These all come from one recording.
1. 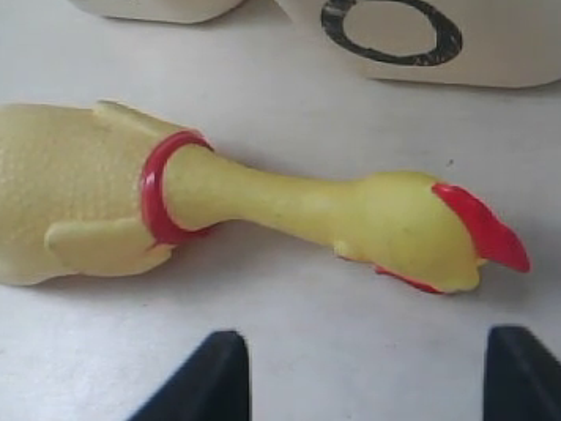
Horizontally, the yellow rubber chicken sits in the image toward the left.
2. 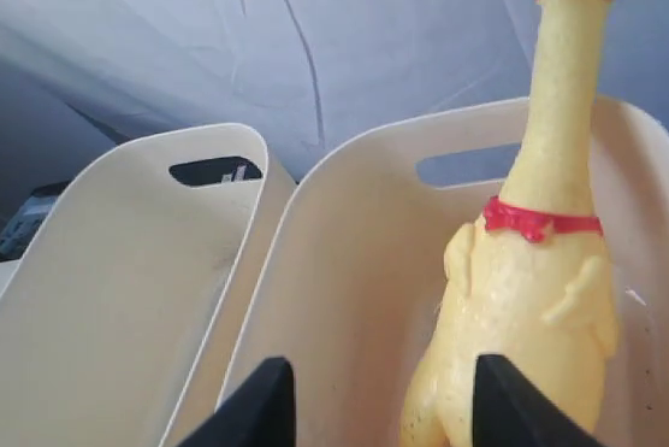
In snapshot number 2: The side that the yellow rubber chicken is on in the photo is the right.
